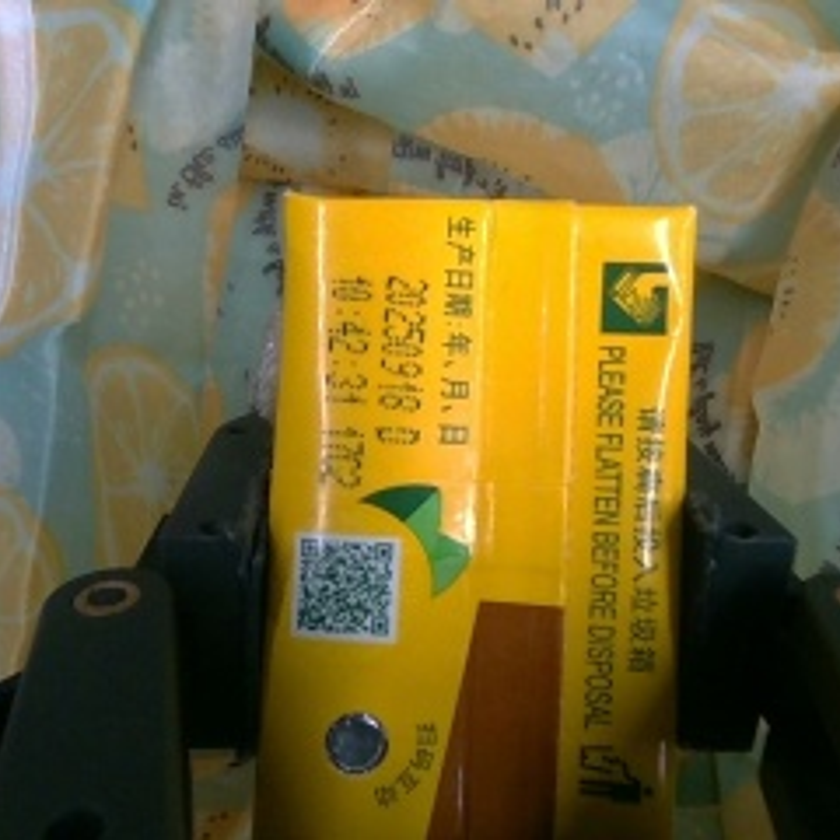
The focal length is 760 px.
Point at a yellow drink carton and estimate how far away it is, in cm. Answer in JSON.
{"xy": [474, 509], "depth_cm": 7.6}
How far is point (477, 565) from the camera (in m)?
0.076
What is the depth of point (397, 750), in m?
0.075
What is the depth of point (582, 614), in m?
0.076
